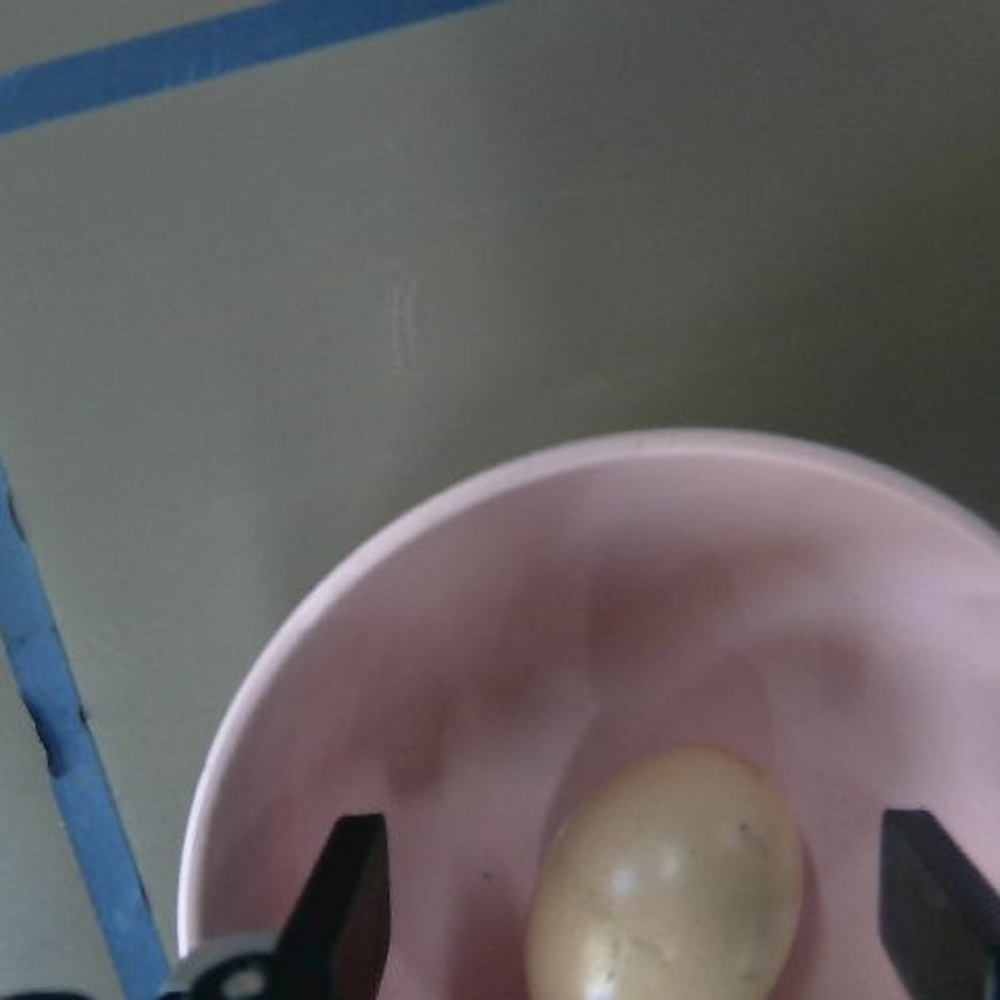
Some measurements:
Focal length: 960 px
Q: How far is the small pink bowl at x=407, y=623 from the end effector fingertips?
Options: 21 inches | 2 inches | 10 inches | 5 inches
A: 2 inches
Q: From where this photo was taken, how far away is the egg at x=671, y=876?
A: 6 inches
